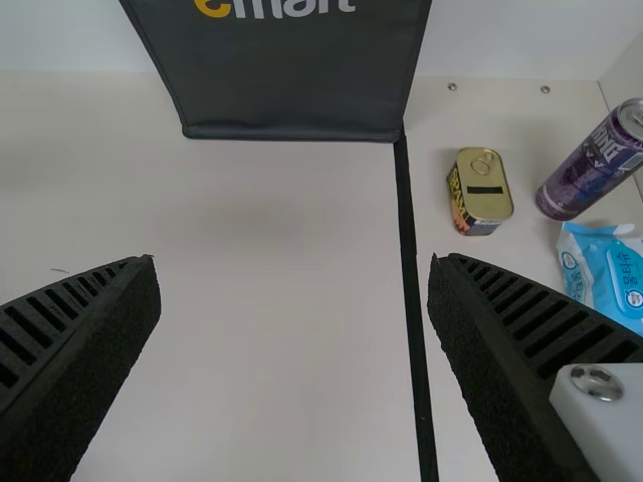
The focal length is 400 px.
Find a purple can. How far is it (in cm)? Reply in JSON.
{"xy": [593, 166], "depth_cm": 40.4}
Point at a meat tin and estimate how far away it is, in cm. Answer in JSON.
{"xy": [481, 192], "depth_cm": 45.5}
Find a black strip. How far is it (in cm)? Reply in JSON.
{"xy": [411, 242], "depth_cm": 47.8}
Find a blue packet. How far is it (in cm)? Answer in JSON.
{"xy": [603, 274], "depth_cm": 40.8}
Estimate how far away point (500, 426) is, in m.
0.072
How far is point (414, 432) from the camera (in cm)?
39.1
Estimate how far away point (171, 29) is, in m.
0.394
